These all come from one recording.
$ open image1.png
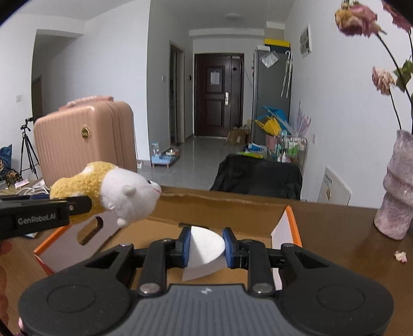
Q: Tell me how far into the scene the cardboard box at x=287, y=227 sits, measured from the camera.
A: Close to 0.262 m.
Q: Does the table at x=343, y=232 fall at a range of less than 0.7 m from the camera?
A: yes
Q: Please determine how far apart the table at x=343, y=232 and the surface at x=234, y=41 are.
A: It comes to 4.549 m.
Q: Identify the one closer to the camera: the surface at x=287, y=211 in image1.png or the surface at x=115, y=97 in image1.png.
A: The surface at x=287, y=211 in image1.png is closest.
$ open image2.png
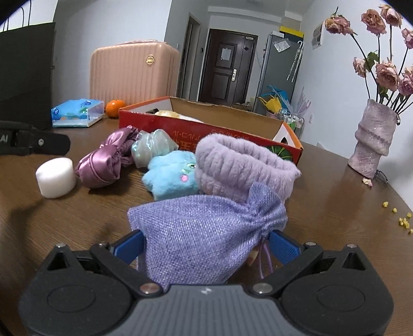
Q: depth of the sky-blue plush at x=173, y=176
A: I'd estimate 0.215 m.
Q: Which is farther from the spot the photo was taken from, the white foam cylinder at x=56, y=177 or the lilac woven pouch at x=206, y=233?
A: The white foam cylinder is farther.
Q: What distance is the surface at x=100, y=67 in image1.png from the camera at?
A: Maybe 2.185 m.
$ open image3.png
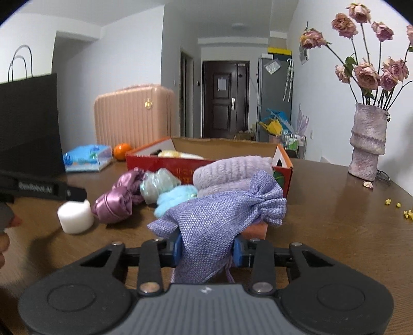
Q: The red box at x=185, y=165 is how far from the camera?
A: Somewhere near 0.340 m.
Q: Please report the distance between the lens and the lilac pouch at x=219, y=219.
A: I'd say 0.122 m.
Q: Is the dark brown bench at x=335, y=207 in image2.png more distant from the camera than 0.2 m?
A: yes
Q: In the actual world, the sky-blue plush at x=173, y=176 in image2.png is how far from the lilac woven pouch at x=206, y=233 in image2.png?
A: My estimate is 0.114 m.
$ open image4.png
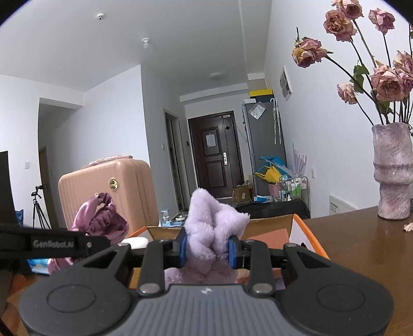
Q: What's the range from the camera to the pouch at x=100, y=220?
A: The depth is 0.186 m.
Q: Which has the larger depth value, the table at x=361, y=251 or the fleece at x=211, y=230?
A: My answer is the table.
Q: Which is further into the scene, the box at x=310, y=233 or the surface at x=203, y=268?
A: The box at x=310, y=233 is further.
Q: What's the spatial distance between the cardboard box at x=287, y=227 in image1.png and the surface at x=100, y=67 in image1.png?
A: Straight line: 3.228 m.
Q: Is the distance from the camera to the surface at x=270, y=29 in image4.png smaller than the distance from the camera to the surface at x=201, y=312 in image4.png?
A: no
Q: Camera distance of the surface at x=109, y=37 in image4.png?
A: The depth is 1.580 m.
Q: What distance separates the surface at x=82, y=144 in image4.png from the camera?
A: Roughly 2.877 m from the viewpoint.
